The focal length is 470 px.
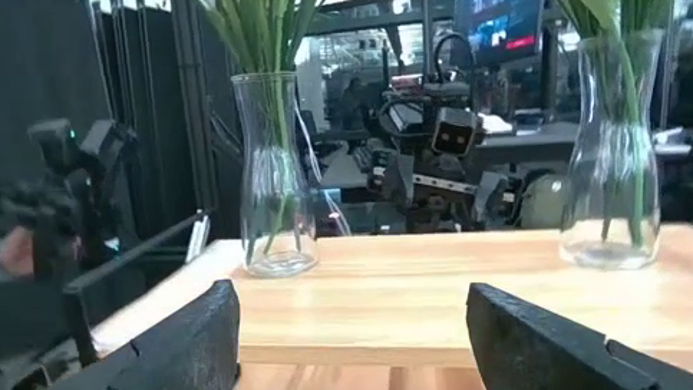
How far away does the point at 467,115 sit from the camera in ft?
1.903

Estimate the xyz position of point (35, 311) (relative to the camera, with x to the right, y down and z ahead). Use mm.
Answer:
(-1621, 607, 2281)

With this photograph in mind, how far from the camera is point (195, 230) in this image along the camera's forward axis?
0.785 meters

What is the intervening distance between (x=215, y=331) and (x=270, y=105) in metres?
0.250

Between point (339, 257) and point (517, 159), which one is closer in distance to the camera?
point (339, 257)

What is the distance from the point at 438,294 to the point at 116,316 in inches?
7.87

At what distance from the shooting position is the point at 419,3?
3522 millimetres

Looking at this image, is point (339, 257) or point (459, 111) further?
point (459, 111)

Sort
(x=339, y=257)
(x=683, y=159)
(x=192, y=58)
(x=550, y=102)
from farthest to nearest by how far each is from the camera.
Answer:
(x=683, y=159) → (x=550, y=102) → (x=192, y=58) → (x=339, y=257)

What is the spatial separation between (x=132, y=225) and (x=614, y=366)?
2810mm

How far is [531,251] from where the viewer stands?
1.154ft

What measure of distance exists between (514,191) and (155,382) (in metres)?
0.562

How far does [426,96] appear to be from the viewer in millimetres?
638

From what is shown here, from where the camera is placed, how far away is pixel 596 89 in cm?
29.9

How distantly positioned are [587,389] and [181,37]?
2.572 ft

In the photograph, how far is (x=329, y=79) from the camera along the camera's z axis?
3827 millimetres

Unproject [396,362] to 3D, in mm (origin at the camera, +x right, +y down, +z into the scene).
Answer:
(25, 82, 227)

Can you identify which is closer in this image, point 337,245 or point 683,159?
point 337,245

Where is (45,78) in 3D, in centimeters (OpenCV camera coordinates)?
(-143.5, -55.8, 214.5)

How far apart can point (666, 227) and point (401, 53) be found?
3432 millimetres

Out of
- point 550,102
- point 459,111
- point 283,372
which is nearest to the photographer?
point 283,372

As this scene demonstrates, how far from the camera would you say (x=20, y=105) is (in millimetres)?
2059

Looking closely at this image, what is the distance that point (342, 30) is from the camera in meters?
3.718
